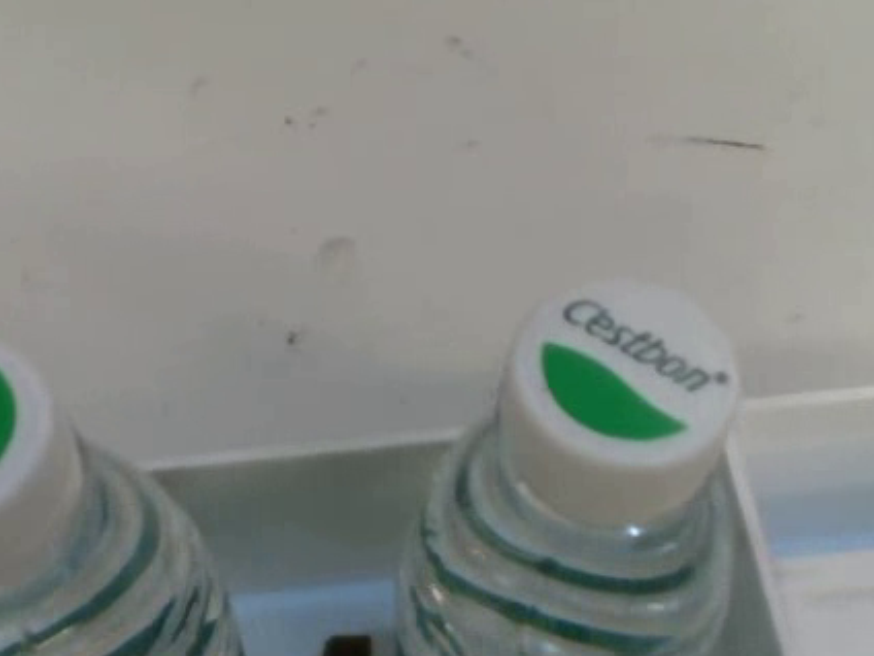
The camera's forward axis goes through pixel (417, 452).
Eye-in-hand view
> Measured from the camera, what are the coordinates of the bottle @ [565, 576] along x right, y down, z forward? Please use centimetres.
2.3, 1.9, 19.3
